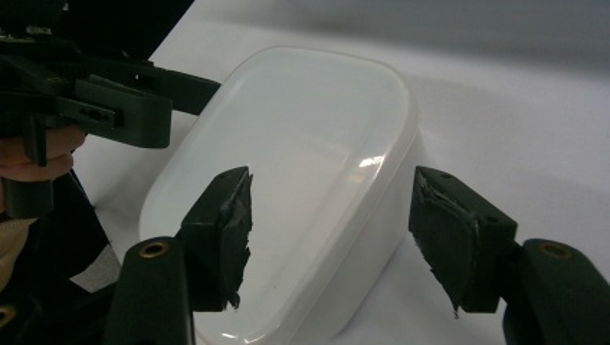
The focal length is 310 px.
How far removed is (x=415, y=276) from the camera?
0.144 metres

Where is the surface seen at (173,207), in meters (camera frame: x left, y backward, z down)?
(0.064, -0.154, 0.017)

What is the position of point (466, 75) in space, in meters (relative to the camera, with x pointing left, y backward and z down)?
(-0.090, -0.171, -0.054)

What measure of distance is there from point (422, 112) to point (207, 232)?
14.8 cm

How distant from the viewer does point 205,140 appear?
166 mm

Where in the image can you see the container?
(295,180)

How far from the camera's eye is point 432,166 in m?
0.161

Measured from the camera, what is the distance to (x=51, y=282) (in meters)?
0.344

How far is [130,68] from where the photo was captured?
0.606ft

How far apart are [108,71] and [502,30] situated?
22.5 centimetres

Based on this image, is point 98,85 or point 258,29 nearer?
point 98,85

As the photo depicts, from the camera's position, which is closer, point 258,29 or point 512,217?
point 512,217

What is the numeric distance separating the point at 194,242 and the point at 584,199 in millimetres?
146

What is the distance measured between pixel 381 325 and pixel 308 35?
221 millimetres

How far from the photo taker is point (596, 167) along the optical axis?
125 millimetres

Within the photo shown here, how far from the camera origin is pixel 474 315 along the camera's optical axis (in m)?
0.127

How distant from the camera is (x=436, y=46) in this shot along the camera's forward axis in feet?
0.621
